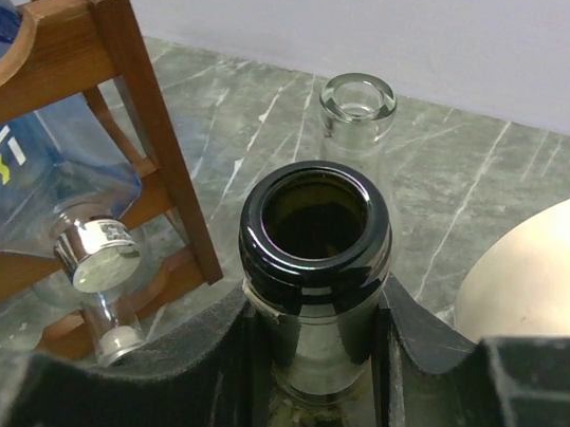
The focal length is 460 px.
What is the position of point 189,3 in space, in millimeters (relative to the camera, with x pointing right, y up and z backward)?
(-112, 251, -570)

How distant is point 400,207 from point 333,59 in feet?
0.70

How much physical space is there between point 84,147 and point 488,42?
412mm

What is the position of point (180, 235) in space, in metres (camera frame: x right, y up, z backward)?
(-0.083, -0.018, -0.386)

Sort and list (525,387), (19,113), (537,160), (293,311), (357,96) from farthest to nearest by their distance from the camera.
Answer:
1. (537,160)
2. (19,113)
3. (357,96)
4. (293,311)
5. (525,387)

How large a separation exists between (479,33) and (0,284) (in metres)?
0.47

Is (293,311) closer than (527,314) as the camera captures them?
Yes

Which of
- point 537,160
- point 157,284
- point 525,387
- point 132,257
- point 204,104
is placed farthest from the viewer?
point 204,104

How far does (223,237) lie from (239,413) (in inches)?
13.93

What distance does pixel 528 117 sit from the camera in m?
0.51

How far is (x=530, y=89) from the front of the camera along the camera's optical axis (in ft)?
1.59

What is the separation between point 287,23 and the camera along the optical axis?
54.0 cm

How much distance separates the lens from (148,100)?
247 mm

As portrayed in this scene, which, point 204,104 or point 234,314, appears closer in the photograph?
point 234,314

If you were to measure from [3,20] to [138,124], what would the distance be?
0.472 feet

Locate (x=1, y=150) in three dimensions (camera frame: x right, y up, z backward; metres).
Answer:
(-0.139, 0.031, -0.245)

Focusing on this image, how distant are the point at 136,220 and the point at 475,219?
315mm

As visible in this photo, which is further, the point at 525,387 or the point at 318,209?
the point at 318,209

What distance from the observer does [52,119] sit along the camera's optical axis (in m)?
0.24

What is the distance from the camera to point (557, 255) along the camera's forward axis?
18.7 centimetres

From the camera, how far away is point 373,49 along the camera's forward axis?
0.52 m

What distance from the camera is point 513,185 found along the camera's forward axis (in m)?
0.46

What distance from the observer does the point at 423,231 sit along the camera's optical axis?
17.21 inches
